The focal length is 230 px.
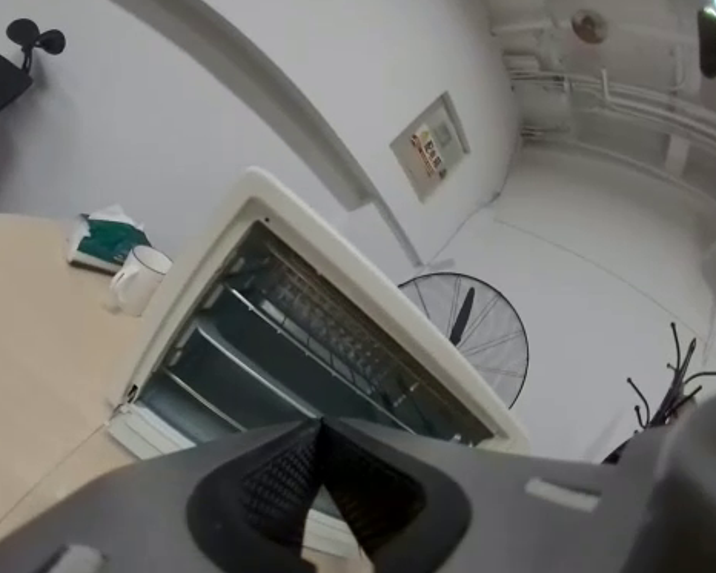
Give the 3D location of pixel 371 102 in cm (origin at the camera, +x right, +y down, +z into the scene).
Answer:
(9.0, -85.1, 94.7)

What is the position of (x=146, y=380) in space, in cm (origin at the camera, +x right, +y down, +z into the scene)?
(-18.3, 8.1, 14.1)

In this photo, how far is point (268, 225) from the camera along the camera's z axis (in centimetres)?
14.7

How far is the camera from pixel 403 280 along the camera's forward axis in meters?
1.678

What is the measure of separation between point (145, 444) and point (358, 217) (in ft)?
4.214

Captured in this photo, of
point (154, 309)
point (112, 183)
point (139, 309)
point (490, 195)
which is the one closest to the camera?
point (154, 309)

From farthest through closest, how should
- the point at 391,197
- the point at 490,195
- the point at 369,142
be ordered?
the point at 490,195 > the point at 391,197 > the point at 369,142

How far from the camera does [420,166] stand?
1288 millimetres

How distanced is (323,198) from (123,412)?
1.202 metres

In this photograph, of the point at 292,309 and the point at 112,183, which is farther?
the point at 112,183

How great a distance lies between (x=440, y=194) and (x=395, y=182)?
1.330 feet

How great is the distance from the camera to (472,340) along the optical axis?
3.235ft

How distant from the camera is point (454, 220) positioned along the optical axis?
1.648 metres

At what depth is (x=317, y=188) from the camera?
1.134 metres

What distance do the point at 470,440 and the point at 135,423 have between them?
35.1cm

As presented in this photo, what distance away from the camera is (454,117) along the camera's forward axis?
126.7 cm

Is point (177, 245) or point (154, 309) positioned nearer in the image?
point (154, 309)

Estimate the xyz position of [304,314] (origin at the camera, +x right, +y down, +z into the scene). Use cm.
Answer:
(-9.2, 4.8, 39.7)

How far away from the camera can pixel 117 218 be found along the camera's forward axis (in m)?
0.263

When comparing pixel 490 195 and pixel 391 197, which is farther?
pixel 490 195

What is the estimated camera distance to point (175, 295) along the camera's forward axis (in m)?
0.131

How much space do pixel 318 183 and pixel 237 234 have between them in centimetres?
110.7

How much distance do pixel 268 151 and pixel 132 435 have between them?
111.9 centimetres
